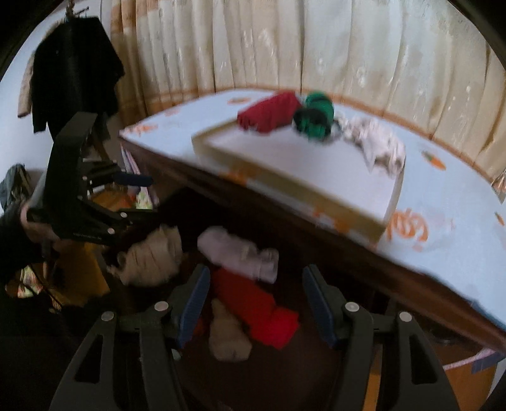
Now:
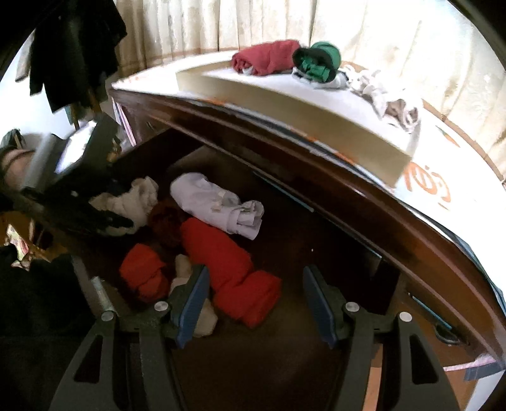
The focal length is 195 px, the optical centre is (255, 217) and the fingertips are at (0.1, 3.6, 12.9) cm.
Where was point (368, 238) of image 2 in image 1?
[363, 276]
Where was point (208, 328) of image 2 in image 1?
[244, 353]
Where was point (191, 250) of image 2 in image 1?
[223, 295]
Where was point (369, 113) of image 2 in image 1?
[360, 166]
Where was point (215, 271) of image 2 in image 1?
[246, 311]
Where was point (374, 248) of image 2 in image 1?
[369, 282]
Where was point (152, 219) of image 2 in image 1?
[182, 269]
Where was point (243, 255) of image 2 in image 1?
[267, 297]
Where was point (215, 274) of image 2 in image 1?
[247, 313]
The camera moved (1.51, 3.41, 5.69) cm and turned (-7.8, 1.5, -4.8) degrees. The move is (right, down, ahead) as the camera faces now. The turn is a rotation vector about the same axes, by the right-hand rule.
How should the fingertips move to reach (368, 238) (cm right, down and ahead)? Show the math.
Same point in image 1: (363, 276)
Lens distortion: too large to triangulate
Estimated depth ≈ 14.4 cm
Right of the camera ≈ 9.5 cm
Down from the camera ≈ 1.8 cm
From the fingertips = (right, down, depth) − fingertips = (9.5, 1.8, 14.4) − (0.1, 3.6, 12.9) = (9.4, -1.8, 1.5) cm
Between the fingers? no
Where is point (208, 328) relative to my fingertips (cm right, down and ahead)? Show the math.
Same point in image 1: (244, 353)
Lens distortion: too large to triangulate
Estimated depth ≈ 17.2 cm
Right of the camera ≈ -4.8 cm
Down from the camera ≈ 11.3 cm
From the fingertips = (right, down, depth) − fingertips = (-4.8, 11.3, 17.2) − (0.1, 3.6, 12.9) = (-4.9, 7.7, 4.3) cm
Between the fingers? no
